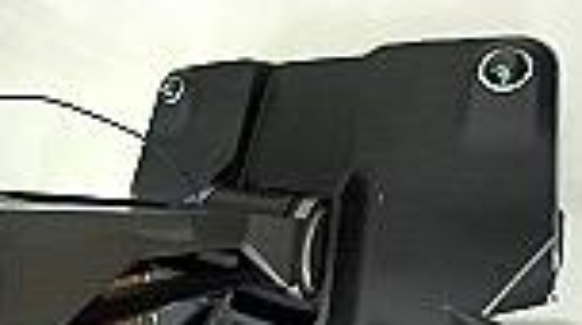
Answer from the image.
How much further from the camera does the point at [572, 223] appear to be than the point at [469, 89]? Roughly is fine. The point at [572, 223] is 142 millimetres farther back.
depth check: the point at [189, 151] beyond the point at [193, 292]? Yes
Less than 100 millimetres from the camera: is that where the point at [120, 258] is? No
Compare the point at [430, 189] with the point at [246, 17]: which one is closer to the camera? Should be the point at [430, 189].
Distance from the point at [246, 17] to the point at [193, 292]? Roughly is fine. It comes to 851 millimetres.
